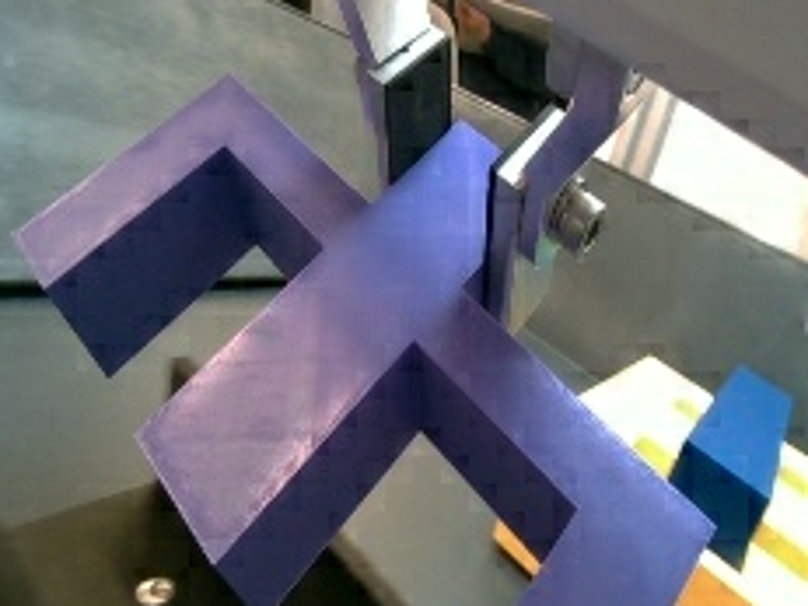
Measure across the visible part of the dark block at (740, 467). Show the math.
True size ≈ 3.8 cm
Edge pixels: (688, 444), (771, 481)
Apparent size = √((771 − 688)² + (481 − 444)²) = 91 px
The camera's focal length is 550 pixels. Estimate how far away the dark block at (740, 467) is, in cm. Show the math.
Depth = focal length × true size / apparent size = 550 × 3.8 / 91 = 23.0 cm
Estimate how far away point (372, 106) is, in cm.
13.4
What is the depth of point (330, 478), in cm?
11.7
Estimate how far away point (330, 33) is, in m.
0.542
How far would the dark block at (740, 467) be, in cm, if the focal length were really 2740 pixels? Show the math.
Depth = focal length × true size / apparent size = 2740 × 3.8 / 91 = 114.4 cm
